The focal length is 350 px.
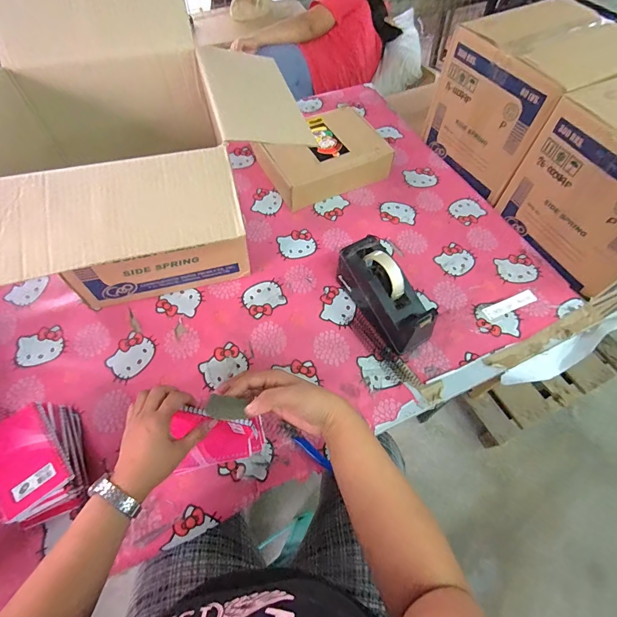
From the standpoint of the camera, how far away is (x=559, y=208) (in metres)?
0.664

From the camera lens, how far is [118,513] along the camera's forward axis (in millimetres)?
396

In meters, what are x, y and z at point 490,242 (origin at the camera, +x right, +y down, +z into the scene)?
(0.389, -0.140, 0.757)

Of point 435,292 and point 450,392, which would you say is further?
point 435,292

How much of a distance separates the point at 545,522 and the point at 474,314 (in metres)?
0.926

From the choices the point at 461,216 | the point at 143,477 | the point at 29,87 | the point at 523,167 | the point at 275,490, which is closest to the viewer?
the point at 143,477

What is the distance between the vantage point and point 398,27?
1.500 meters

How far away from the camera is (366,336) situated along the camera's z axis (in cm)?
64.8

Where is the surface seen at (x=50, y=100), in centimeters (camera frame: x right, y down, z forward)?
(-42.9, -34.5, 58.8)

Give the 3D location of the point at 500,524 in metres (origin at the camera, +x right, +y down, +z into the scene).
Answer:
(0.614, 0.691, 1.133)

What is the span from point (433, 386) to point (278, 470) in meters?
0.288

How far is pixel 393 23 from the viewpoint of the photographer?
150.3 centimetres

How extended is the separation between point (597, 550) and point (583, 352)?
25.47 inches

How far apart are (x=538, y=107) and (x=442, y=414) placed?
3.136 ft

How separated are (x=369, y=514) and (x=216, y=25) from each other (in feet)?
5.960

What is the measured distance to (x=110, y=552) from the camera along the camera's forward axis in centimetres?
38.6

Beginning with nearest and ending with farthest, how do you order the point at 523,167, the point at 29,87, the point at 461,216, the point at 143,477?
1. the point at 143,477
2. the point at 29,87
3. the point at 523,167
4. the point at 461,216

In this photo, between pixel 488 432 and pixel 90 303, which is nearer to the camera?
pixel 90 303

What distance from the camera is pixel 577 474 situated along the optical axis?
118.5 centimetres

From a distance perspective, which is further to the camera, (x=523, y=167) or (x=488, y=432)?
(x=488, y=432)

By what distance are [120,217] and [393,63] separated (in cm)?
149.1

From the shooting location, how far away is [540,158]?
0.666m

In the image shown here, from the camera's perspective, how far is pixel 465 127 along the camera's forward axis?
2.619ft
